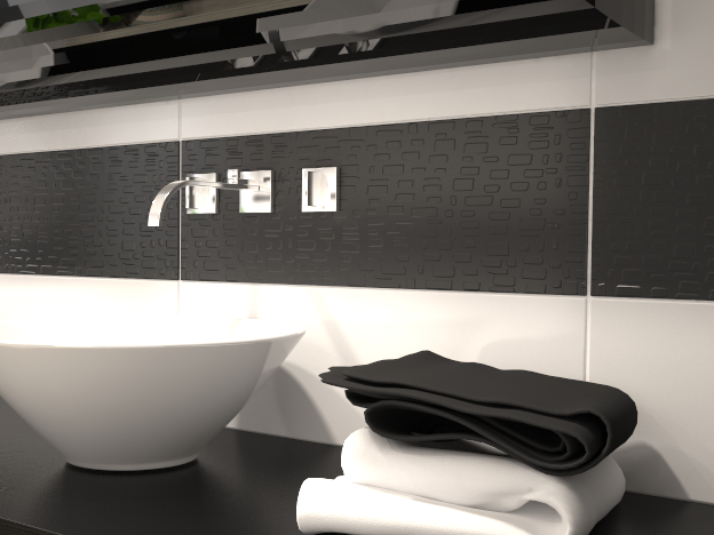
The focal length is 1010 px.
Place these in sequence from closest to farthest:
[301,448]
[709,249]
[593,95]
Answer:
1. [709,249]
2. [593,95]
3. [301,448]

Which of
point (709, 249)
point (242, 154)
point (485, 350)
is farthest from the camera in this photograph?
point (242, 154)

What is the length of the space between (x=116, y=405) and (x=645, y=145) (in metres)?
0.84

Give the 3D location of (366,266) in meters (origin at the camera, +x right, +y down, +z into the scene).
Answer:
(0.02, 0.00, 1.74)

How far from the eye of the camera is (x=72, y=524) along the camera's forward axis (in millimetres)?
1245

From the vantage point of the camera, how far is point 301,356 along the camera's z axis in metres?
1.83

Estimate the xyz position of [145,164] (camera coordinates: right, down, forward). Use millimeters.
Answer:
(-430, -211, 2062)

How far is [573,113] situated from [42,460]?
0.99 m

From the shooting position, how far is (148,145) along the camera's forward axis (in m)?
2.06

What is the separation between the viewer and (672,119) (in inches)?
56.4

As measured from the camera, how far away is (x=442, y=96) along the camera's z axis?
165 cm

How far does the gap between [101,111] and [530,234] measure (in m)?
1.03

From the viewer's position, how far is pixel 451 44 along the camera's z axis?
1.52 m

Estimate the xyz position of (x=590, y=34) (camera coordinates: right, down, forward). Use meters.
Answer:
(0.32, -0.32, 1.42)

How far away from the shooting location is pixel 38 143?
7.44 feet

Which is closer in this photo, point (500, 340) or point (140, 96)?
point (500, 340)

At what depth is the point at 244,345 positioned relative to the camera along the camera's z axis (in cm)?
144

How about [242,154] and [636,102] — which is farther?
[242,154]

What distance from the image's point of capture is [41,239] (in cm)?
227

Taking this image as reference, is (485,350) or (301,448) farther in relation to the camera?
(301,448)

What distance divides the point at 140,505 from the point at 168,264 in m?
0.76

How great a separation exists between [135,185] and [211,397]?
74 centimetres

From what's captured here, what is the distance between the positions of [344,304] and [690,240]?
0.61 m
